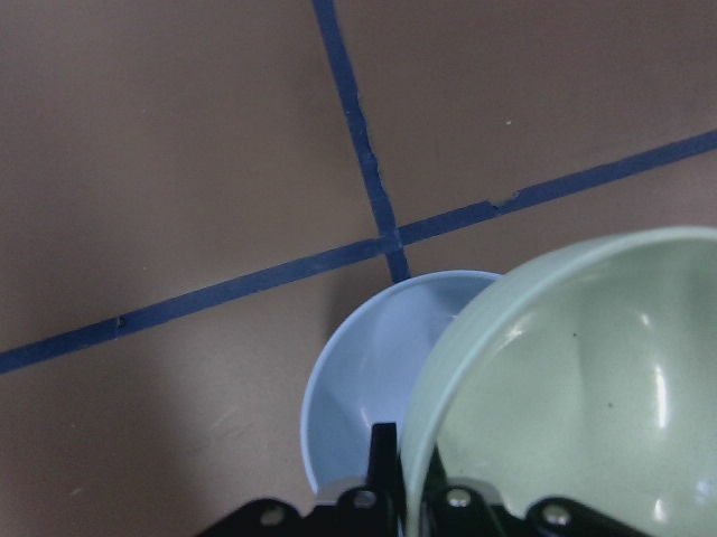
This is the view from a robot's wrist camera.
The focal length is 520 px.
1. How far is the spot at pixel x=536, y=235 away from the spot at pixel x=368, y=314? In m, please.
0.107 meters
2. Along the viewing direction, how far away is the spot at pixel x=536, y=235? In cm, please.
27.4 centimeters
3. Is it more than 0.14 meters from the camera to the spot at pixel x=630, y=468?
yep
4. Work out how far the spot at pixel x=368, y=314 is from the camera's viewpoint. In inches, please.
8.9 inches
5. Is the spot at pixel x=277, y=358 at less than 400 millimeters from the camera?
yep
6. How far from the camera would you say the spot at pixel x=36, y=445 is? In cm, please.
26.1 centimeters
